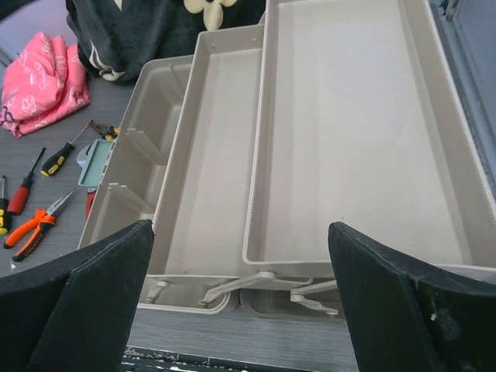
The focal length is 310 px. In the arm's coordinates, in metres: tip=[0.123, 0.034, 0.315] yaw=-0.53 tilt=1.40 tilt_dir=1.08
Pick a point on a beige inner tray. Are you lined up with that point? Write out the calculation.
Beige inner tray: at (200, 220)
Going straight down, the gripper lands at: (265, 271)
Offset right in the image ≈ -0.090 m
Offset up in the image ≈ 0.090 m
Image right, in the arm's axes = (cos(yaw), sin(yaw)) = (cos(-0.53), sin(-0.53)) = (0.863, -0.506)
Image up, in the arm's axes = (-sin(yaw), cos(yaw)) = (0.506, 0.863)
Move = offset right × image right + offset up × image up = -0.090 × (0.863, -0.506) + 0.090 × (0.506, 0.863) = (-0.032, 0.123) m
New position = tip + move = (0.123, 0.034) + (-0.032, 0.123) = (0.091, 0.157) m
Distance to move = √((-0.032)² + 0.123²) = 0.127 m
Lined up (within 0.02 m)? 0.127 ≥ 0.02, so no
